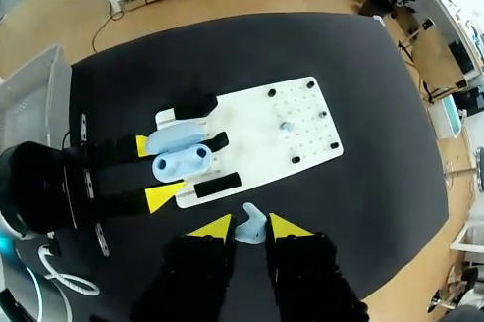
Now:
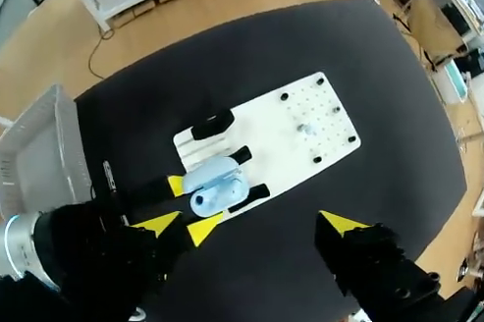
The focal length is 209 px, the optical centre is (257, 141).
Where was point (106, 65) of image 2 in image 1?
[108, 43]
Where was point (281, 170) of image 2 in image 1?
[256, 163]
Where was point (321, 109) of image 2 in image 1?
[307, 111]
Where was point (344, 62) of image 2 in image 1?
[338, 71]
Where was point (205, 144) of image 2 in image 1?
[185, 126]
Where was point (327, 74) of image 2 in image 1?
[318, 79]
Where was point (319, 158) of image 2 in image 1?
[298, 158]
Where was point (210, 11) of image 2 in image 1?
[220, 10]
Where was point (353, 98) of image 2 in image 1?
[342, 107]
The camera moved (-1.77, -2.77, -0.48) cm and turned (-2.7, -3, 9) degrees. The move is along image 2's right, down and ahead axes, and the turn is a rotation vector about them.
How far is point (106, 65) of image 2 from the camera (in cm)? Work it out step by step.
Same point in image 1: (108, 43)
Lens distortion: too large to triangulate
Depth ≈ 108.5 cm
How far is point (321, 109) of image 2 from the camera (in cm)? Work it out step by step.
Same point in image 1: (307, 111)
Lens distortion: small
Without the rotation = (307, 111) rotated by (2.7, 3, -9) degrees = (313, 92)
Disparity in y = 92 - 109 = -17 px
Pixels from centre = 92 - 141 = -49 px
Depth = (focal length × move down - pixels from centre × move ahead) / disparity = (209 × (-2.77) - (-49) × (-0.48)) / (-17) = (-578.93 - 23.52) / (-17) = -602.45 / (-17) = 35.4 cm
